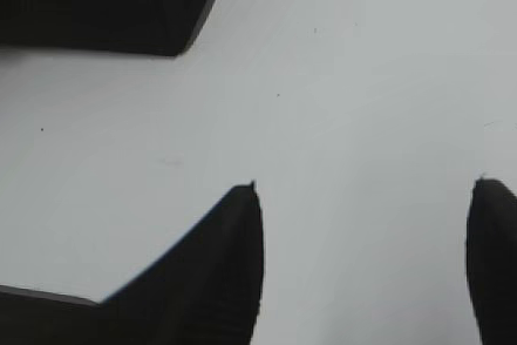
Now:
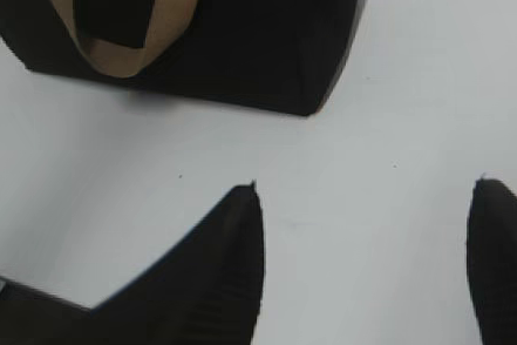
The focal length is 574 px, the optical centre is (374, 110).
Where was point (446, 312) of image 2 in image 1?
[331, 230]
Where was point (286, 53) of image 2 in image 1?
out of view
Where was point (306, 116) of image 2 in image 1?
[173, 57]
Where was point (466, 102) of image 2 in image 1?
[340, 32]
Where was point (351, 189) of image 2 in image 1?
[227, 125]
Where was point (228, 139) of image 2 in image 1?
[86, 86]
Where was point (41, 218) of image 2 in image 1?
out of view
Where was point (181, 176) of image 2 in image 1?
[33, 128]
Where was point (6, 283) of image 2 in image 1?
out of view
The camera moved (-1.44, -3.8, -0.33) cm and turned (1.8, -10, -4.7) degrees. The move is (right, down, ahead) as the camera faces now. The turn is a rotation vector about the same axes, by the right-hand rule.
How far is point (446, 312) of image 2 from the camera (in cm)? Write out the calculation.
Match in image 1: (331, 230)
Lens distortion: small
Without the rotation = (331, 230) rotated by (-1.8, 10, 4.7) degrees = (421, 249)
Shift in y = 249 - 312 = -63 px
Pixels from centre = 249 - 110 = 139 px
Depth = (focal length * move down - pixels from centre * move ahead) / shift = (574 * (-3.8) - 139 * (-0.33)) / (-63) = (-2181.2 - (-45.87)) / (-63) = -2135.33 / (-63) = 33.9 cm
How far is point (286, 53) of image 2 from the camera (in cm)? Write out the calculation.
Match in image 1: out of view, so can't triangulate
Depth ≈ 39.1 cm
